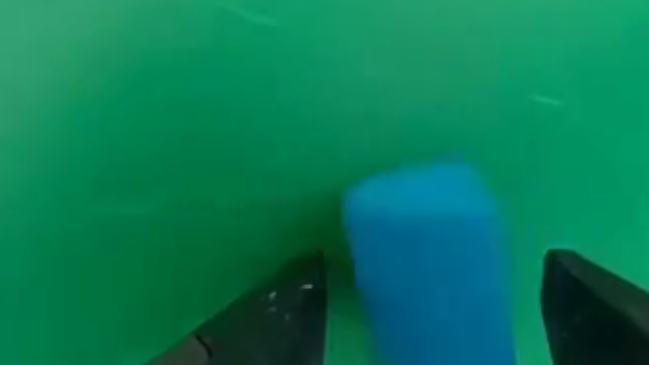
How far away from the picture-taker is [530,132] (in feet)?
0.372

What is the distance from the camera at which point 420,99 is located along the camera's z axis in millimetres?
109

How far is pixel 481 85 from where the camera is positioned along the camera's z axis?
11.0 cm

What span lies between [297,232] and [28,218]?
0.041 metres

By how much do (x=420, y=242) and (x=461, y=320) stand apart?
0.58 inches

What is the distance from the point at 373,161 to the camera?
0.354ft

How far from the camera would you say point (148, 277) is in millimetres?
103

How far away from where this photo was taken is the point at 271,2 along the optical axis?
10.2cm

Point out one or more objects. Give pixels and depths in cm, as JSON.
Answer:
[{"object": "small blue block", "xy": [428, 289], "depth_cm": 9.8}]

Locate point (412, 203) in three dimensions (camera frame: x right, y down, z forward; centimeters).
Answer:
(1.4, 0.3, 9.9)

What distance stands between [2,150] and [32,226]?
1.2 cm

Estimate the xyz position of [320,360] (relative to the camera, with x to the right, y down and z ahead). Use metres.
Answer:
(0.000, 0.027, 0.096)

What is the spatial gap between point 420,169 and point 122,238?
0.049 metres

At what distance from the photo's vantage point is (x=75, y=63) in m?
0.097

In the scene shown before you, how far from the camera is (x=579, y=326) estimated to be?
88mm

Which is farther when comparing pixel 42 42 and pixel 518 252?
pixel 518 252
